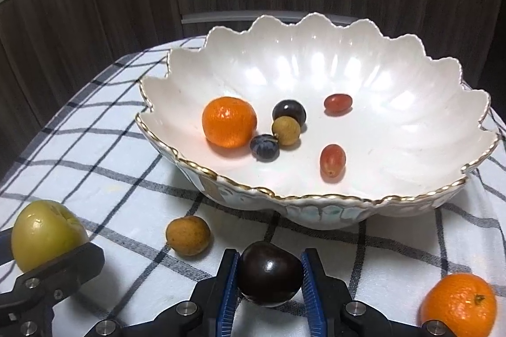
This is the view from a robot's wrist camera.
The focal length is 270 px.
In 'the small brown fruit at x=188, y=235 is ___ the camera than the orange at x=459, y=309', which phrase, closer to or farther from, would make the sentence wrong?
Answer:
Closer to.
Would the orange at x=459, y=309 mostly fit inside a crop of the image's right half?
Answer:
Yes.
Would pushing the dark plum to the left, as seen from the camera, move it toward the small brown fruit at x=188, y=235?
Answer:
Yes.
In a horizontally flipped copy of this photo, which side would the small brown fruit at x=188, y=235 be on compared with the orange at x=459, y=309, right or left?
Answer:
Right.
